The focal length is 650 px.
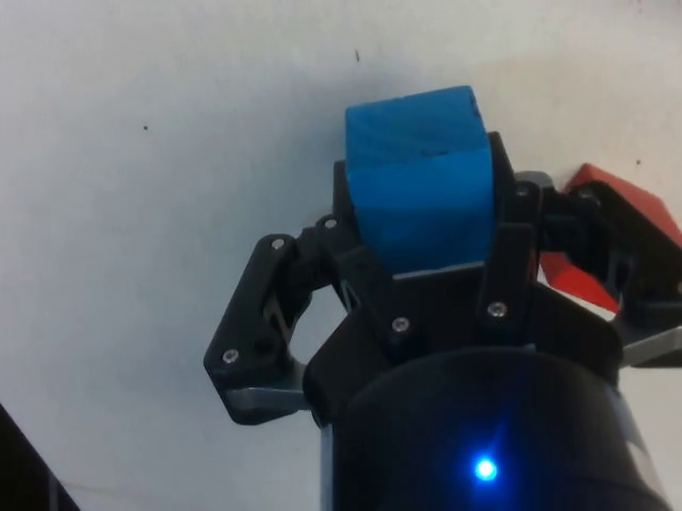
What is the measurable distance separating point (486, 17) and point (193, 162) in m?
0.162

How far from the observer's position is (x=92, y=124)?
1.083ft

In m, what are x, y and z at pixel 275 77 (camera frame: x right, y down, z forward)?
(-0.032, -0.091, 0.311)

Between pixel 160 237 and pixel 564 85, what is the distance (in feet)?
0.759

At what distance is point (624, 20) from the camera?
11.47 inches

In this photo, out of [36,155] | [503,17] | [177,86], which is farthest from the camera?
[36,155]

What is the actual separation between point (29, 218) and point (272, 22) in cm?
18.3

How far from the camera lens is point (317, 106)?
0.321m

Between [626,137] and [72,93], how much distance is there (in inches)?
10.82

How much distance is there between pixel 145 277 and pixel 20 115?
11.4cm

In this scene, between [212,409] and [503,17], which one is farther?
[212,409]

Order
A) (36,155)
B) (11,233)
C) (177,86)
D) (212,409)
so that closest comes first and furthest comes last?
(177,86) < (36,155) < (11,233) < (212,409)

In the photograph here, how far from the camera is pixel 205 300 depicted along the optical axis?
1.335 ft

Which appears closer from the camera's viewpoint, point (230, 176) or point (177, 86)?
point (177, 86)

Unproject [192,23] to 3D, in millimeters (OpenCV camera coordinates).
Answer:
(-69, -110, 297)

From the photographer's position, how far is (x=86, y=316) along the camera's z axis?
0.417 metres

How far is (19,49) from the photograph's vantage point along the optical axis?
0.306 m

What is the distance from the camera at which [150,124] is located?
1.080 ft

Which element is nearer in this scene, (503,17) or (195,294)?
(503,17)

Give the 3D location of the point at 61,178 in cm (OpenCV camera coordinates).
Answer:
(-15.2, -4.8, 35.1)

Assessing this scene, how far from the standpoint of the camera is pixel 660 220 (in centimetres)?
32.5

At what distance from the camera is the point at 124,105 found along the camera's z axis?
0.324 meters
